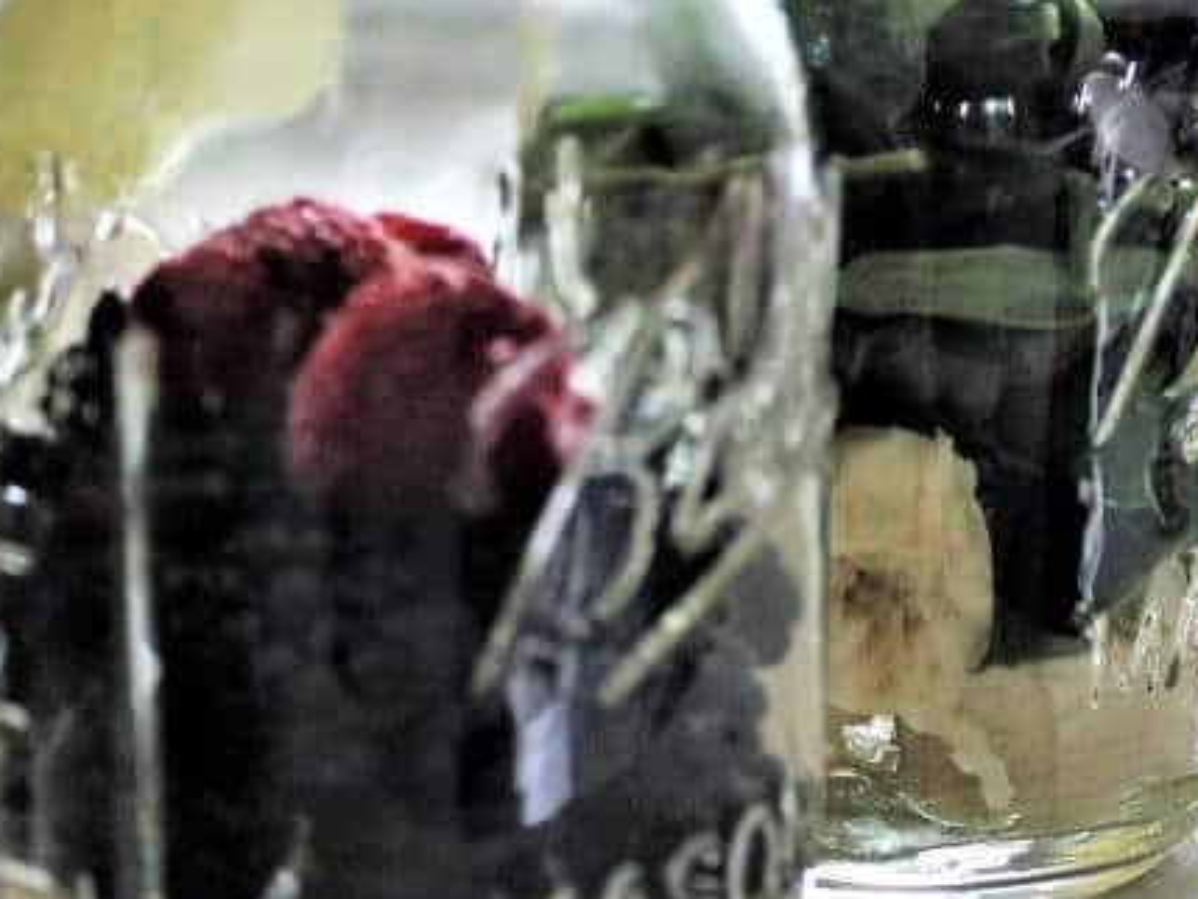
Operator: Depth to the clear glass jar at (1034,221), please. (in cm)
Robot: Its depth is about 45.3 centimeters.
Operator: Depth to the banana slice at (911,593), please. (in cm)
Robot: Its depth is about 45.3 centimeters.
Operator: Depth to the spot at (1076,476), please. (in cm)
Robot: Its depth is about 45.5 centimeters.
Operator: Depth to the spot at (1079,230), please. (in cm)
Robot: Its depth is about 45.5 centimeters.
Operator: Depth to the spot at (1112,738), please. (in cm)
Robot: Its depth is about 46.2 centimeters.
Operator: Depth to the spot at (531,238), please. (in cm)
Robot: Its depth is about 41.6 centimeters.
